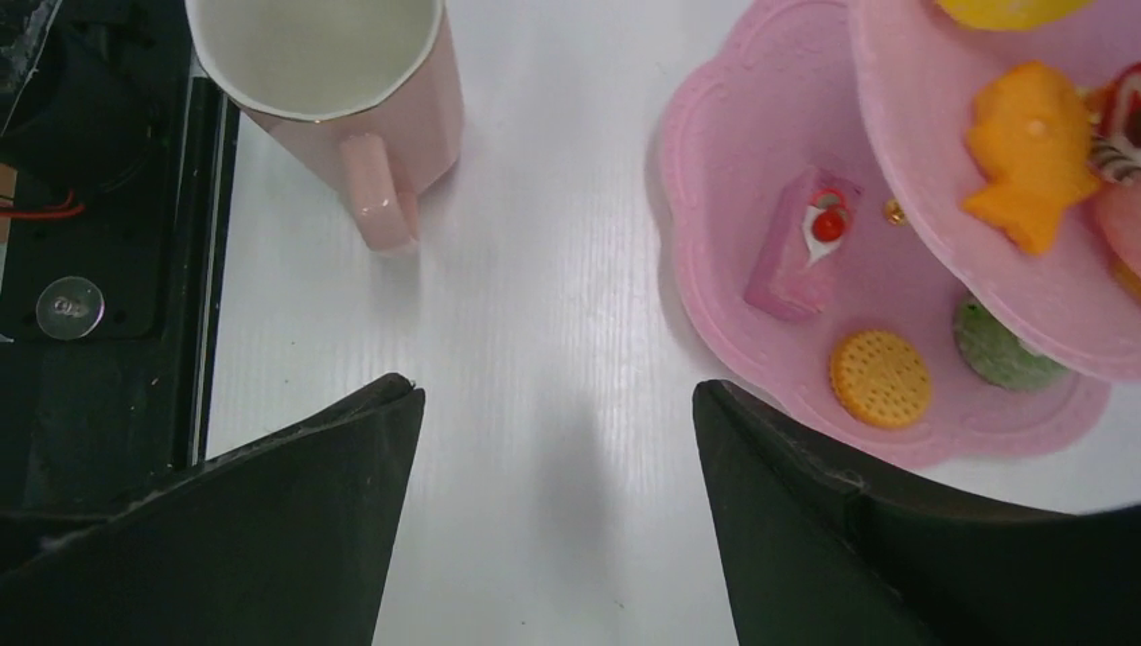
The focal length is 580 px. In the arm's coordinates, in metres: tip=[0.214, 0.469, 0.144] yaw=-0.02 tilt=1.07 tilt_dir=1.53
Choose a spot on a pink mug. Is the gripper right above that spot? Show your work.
Pink mug: pixel (334, 67)
Spot straight below the gripper: (546, 411)
Gap right in the picture: about -0.095 m
Gap up in the picture: about 0.143 m
Picture right, in the arm's axes = (cos(yaw), sin(yaw)) = (cos(-0.02), sin(-0.02)) = (1.000, -0.020)
Picture up, in the arm's axes = (-sin(yaw), cos(yaw)) = (0.020, 1.000)
Move = gap right * picture right + gap up * picture up = -0.095 * (1.000, -0.020) + 0.143 * (0.020, 1.000) = (-0.092, 0.145) m
Target = tip + move = (0.214, 0.469) + (-0.092, 0.145) = (0.122, 0.614) m
Distance to move = sqrt((-0.092)^2 + 0.145^2) = 0.172 m
Lined up (within 0.02 m)? 0.172 >= 0.02, so no
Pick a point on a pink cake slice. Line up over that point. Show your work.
Pink cake slice: pixel (790, 290)
Spot straight below the gripper: (546, 411)
Gap right in the picture: about 0.108 m
Gap up in the picture: about 0.053 m
Picture right, in the arm's axes = (cos(yaw), sin(yaw)) = (cos(-0.02), sin(-0.02)) = (1.000, -0.020)
Picture up, in the arm's axes = (-sin(yaw), cos(yaw)) = (0.020, 1.000)
Move = gap right * picture right + gap up * picture up = 0.108 * (1.000, -0.020) + 0.053 * (0.020, 1.000) = (0.109, 0.051) m
Target = tip + move = (0.214, 0.469) + (0.109, 0.051) = (0.323, 0.520) m
Distance to move = sqrt(0.109^2 + 0.051^2) = 0.120 m
Lined up to begin with (within 0.02 m)? 0.120 >= 0.02, so no
